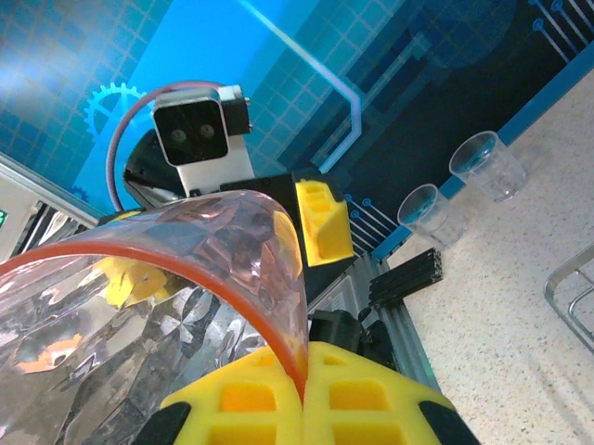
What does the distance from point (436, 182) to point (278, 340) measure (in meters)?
0.75

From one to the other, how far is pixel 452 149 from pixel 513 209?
21.6 cm

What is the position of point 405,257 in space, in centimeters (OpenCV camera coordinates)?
(20.7, 6.0, 70.3)

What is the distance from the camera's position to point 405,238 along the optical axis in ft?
2.53

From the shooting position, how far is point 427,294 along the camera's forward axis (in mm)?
596

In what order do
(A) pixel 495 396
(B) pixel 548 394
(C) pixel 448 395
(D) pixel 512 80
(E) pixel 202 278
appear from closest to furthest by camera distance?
(E) pixel 202 278 → (B) pixel 548 394 → (A) pixel 495 396 → (C) pixel 448 395 → (D) pixel 512 80

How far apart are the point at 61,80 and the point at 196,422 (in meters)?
0.78

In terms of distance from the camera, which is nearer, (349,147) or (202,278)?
(202,278)

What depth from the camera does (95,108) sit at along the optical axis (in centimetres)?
67.7

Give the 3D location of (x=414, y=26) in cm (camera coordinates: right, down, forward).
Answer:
(19.9, -34.3, 61.7)

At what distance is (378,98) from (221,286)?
67.4 centimetres

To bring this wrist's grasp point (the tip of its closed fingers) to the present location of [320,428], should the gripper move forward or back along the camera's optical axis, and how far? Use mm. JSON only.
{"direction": "back", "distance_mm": 38}

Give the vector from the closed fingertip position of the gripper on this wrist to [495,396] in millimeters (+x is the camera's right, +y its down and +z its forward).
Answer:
(225, 162, 321)

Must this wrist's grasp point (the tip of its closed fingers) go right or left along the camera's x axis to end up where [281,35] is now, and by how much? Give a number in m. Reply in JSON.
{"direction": "left", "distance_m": 0.030}

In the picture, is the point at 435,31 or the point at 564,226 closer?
the point at 564,226

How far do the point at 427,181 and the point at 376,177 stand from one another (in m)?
0.11

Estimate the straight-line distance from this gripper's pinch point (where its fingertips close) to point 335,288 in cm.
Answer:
76.9

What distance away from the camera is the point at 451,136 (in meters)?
0.71

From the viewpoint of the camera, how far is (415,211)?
2.096ft

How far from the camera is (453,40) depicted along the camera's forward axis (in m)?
0.63

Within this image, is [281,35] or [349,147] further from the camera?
[349,147]

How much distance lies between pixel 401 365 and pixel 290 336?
0.54m

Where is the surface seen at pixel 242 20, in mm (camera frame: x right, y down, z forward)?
(-94, -348, 610)

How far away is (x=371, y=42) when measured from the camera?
62.8 centimetres

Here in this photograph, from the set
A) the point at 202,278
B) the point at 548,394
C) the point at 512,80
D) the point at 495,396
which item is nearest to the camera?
the point at 202,278

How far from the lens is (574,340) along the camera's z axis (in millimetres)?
381

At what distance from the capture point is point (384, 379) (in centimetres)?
7.0
